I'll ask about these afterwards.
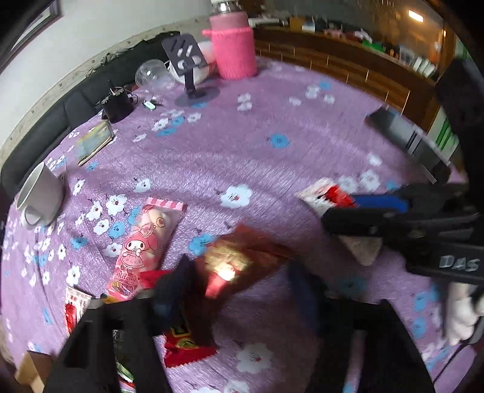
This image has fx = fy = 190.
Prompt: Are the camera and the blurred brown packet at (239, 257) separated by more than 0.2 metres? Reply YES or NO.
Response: NO.

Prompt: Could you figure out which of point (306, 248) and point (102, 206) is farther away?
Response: Point (102, 206), by depth.

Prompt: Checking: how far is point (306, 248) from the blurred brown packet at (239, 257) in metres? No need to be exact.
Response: 0.06 metres

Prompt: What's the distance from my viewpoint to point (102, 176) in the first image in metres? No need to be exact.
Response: 0.19 metres, roughly.

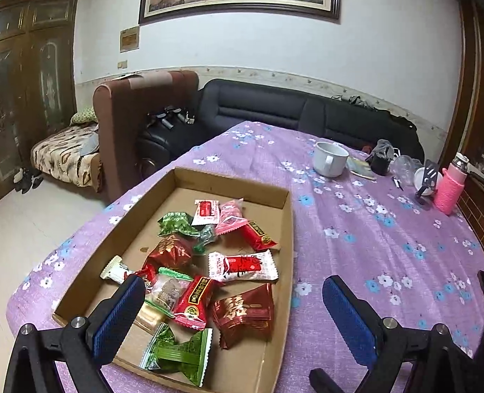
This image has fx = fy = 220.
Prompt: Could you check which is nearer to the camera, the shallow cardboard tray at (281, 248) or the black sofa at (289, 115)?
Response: Closer: the shallow cardboard tray

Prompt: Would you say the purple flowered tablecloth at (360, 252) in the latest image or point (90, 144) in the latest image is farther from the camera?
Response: My answer is point (90, 144) in the latest image.

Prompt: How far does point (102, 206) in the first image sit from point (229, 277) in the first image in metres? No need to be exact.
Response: Around 0.16 metres, point to point.

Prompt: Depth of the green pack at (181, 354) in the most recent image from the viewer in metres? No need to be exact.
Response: 0.13 metres from the camera.

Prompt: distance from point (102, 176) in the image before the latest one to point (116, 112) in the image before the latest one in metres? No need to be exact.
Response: My estimate is 0.18 metres.

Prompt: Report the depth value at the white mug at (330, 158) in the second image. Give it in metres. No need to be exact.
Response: Close to 0.44 metres.

